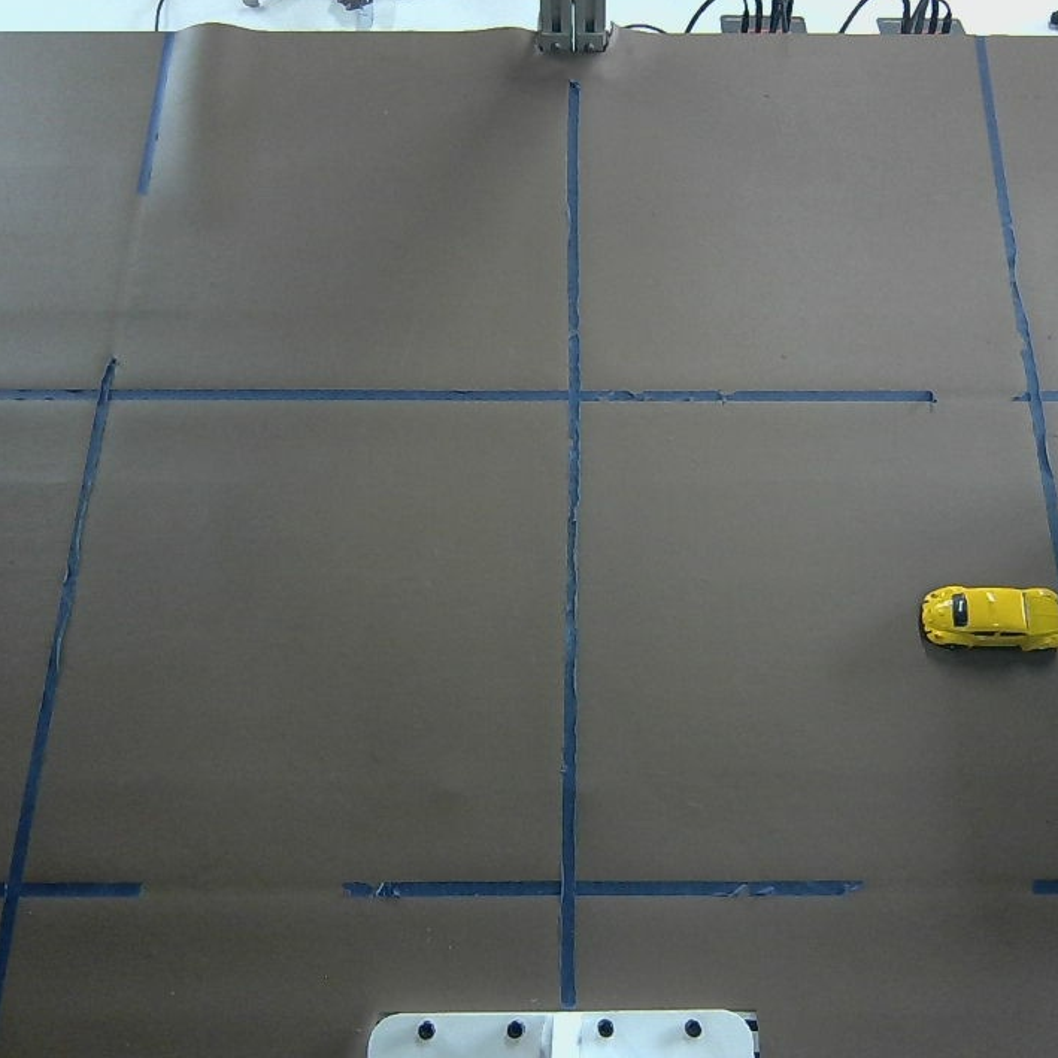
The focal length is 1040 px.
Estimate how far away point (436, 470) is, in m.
0.87
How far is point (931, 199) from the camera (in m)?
0.97
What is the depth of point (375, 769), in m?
0.79
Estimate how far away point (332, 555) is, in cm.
85.0
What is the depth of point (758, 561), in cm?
84.9
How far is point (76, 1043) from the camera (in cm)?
71.4
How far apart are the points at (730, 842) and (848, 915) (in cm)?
9.7
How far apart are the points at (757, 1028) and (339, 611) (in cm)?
43.5
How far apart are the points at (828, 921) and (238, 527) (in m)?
0.55
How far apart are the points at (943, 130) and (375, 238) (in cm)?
55.0
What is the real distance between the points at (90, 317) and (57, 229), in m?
0.10
